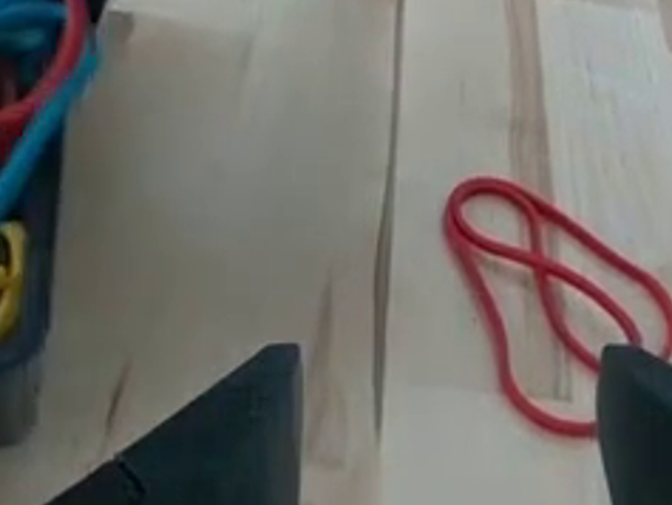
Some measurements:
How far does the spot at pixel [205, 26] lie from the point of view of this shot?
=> Looks like 26.9 cm.
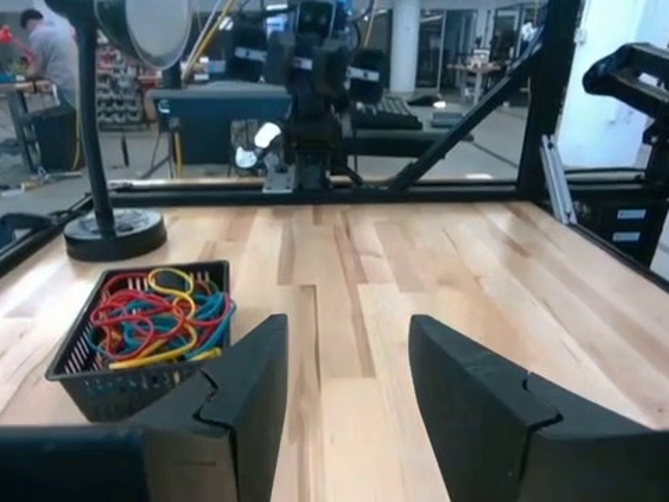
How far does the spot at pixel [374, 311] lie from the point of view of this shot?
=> Looks like 35.1 cm.
